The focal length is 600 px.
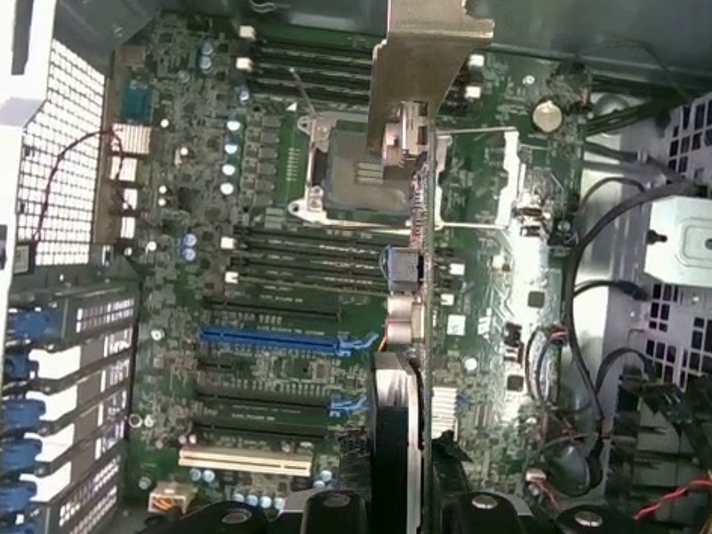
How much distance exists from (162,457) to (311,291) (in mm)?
150

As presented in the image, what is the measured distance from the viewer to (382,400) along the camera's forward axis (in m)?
0.139

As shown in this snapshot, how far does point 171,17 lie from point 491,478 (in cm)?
37.5

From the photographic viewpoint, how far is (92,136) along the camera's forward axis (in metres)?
0.341

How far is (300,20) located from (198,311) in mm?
202

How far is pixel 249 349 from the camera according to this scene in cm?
39.6

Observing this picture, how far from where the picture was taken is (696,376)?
34.7 centimetres

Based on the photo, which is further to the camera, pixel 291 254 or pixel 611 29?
pixel 291 254

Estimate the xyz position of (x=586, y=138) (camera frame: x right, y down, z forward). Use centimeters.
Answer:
(15.9, -8.9, 40.7)

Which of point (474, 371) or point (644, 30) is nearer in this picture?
point (644, 30)

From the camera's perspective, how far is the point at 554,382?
40.2 cm

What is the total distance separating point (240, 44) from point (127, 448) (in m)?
0.275

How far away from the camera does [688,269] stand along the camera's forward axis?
323 mm

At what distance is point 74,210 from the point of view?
1.090 ft

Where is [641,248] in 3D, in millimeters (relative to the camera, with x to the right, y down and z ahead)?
(160, -11, 327)

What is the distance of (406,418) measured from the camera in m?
0.137

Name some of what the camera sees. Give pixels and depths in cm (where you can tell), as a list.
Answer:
- CPU socket (343, 165): 39.3 cm
- loose cables (581, 362)
